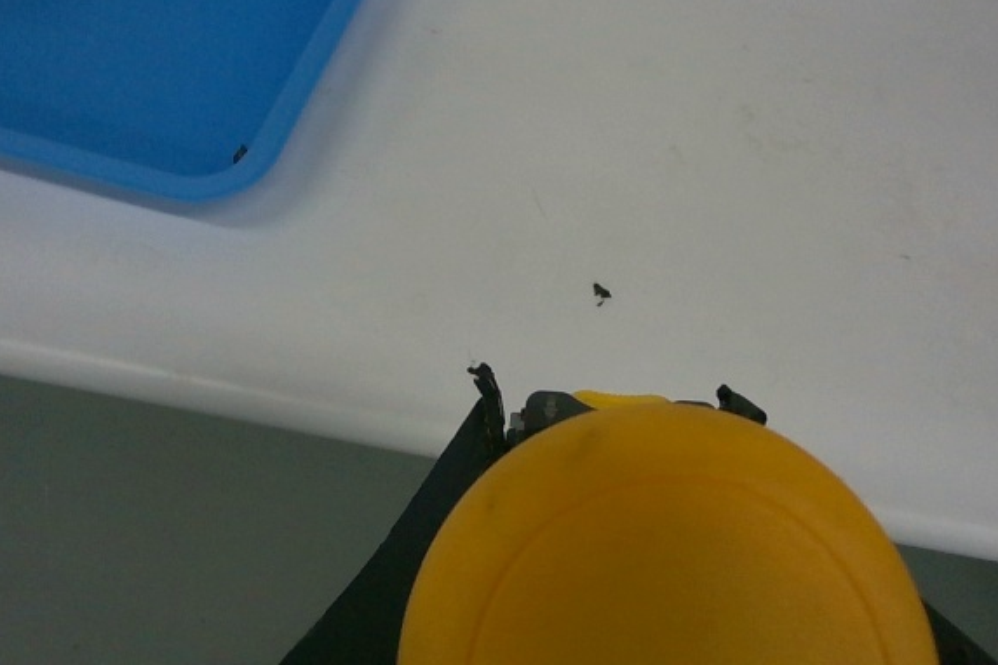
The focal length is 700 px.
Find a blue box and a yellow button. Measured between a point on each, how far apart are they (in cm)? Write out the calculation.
Blue box: pixel (324, 28), depth ≈ 35.2 cm
Yellow button: pixel (666, 544), depth ≈ 6.4 cm
Gap in the image plane ≈ 18.7 cm
Depth gap = 35.2 - 6.4 = 28.8 cm
Distance = √(gap in the image plane² + depth gap²) = √(18.7² + 28.8²) = 34.3 cm
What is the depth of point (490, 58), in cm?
40.9
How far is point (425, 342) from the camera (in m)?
0.31
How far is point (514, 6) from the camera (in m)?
0.44
